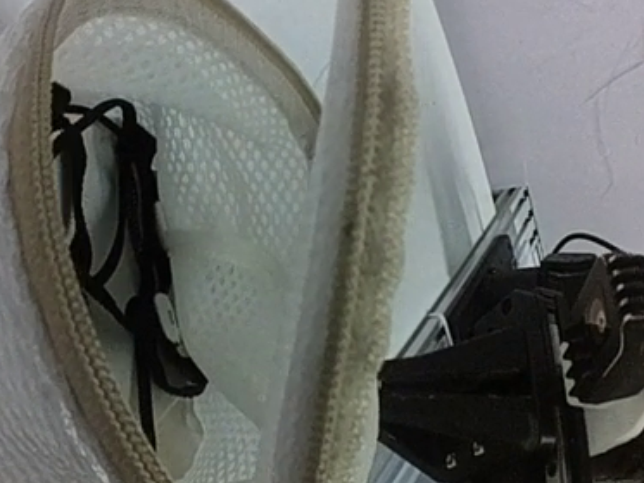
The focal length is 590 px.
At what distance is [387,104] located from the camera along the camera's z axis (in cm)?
7.9

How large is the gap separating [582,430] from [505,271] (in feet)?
1.326

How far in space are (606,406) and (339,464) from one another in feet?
0.523

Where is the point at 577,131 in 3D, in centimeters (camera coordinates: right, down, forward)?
(30.6, -12.9, 65.3)

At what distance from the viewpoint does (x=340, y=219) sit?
0.077 m

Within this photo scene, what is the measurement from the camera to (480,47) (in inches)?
25.96

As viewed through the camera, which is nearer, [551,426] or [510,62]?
[551,426]

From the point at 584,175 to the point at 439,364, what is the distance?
543 millimetres

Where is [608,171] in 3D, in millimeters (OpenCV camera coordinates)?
(348, -83, 656)

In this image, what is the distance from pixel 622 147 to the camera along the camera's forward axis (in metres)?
0.635

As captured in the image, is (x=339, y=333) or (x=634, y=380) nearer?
(x=339, y=333)

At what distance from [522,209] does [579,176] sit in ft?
0.278

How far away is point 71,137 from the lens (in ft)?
0.785

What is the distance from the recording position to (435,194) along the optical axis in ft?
1.853

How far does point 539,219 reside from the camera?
0.730 m

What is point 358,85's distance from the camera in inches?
3.10

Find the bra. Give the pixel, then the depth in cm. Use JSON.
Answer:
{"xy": [133, 261], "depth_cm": 25.9}

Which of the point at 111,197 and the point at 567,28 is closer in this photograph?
the point at 111,197
